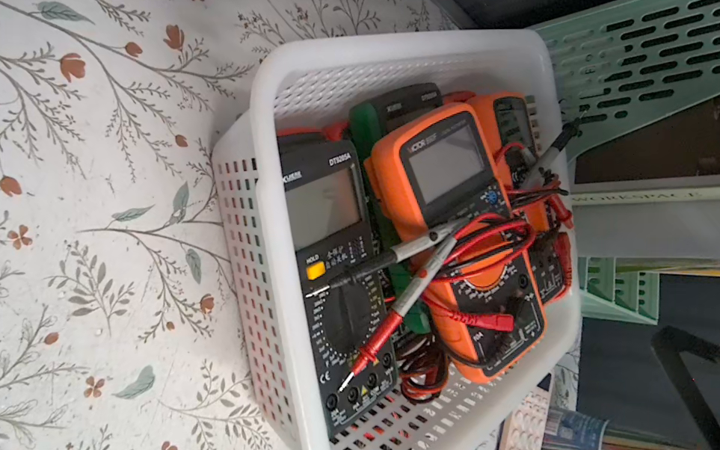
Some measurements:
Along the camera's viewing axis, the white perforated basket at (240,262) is 32.2 centimetres out.
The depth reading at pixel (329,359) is 32.3 centimetres.
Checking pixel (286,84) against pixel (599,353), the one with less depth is pixel (286,84).
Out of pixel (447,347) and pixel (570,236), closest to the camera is pixel (447,347).
